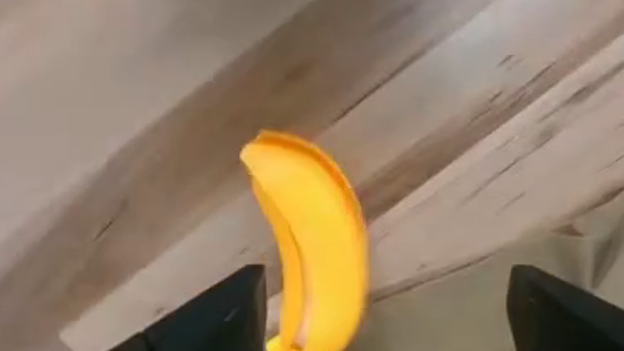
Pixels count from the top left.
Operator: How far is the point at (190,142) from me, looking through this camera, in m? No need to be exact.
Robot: about 0.22 m
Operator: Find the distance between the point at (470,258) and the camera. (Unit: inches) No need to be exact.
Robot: about 9 in
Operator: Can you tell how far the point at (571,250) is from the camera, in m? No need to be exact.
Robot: about 0.24 m
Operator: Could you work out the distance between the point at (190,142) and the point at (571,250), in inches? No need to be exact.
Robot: about 7 in
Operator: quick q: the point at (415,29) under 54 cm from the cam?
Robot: yes
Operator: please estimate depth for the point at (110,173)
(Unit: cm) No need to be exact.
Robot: about 22 cm
